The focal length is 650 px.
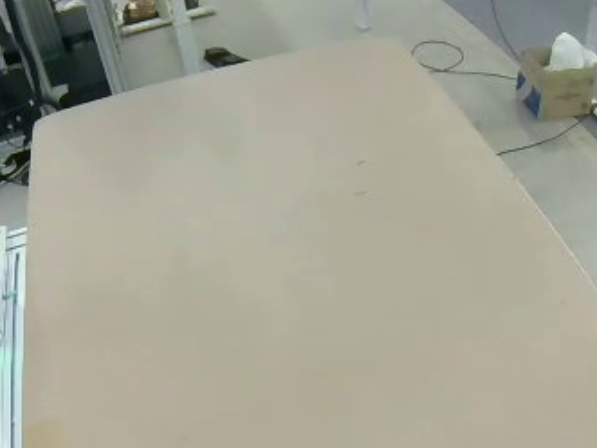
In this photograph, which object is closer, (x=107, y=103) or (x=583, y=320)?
(x=583, y=320)

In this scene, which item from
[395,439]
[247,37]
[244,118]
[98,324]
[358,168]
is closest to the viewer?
[395,439]

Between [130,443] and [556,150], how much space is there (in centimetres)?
207.0

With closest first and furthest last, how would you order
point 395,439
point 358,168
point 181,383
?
1. point 395,439
2. point 181,383
3. point 358,168

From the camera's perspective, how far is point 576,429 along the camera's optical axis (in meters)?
0.517

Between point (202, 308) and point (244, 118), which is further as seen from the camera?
point (244, 118)

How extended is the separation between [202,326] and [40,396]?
0.179 meters

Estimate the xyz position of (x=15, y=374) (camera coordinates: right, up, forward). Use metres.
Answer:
(-0.375, -0.192, 0.780)

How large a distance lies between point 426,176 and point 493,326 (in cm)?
23.4

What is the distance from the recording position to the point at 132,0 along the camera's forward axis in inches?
132.97

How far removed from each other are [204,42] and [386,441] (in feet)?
9.106

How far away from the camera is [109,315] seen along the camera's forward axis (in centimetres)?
65.9

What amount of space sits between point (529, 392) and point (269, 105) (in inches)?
21.69

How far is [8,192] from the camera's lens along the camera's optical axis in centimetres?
230.0

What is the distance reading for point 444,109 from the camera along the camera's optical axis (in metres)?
0.883

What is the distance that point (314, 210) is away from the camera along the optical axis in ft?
2.455

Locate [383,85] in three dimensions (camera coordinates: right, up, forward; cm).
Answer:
(12.6, 20.5, 93.7)

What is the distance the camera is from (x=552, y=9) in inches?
124.37

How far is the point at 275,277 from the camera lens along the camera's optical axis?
2.218ft

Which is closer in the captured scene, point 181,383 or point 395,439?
point 395,439

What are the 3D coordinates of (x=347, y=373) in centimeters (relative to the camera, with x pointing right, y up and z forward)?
(4.6, -13.6, 58.2)

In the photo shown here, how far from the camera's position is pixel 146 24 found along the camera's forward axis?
3.279m

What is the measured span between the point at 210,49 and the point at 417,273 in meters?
2.425
